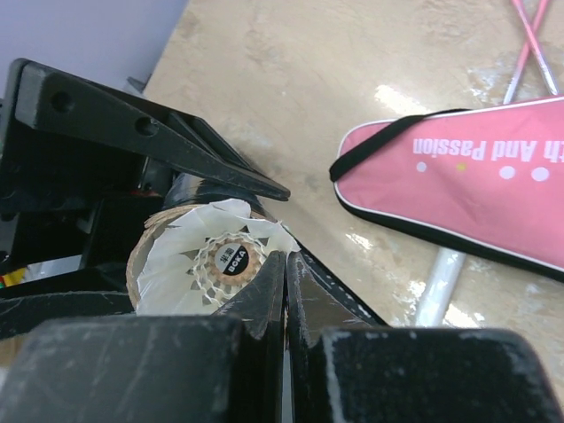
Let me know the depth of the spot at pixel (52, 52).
0.556m.
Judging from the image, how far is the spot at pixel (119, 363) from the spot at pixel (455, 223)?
0.342m.
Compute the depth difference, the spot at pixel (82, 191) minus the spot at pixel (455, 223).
-0.155m.
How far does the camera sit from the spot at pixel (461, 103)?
0.361m.
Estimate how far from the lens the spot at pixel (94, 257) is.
0.188m.
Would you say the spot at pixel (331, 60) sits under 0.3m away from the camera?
No.
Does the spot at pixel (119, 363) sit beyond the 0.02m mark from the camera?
Yes.
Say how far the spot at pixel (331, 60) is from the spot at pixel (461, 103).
0.172m.
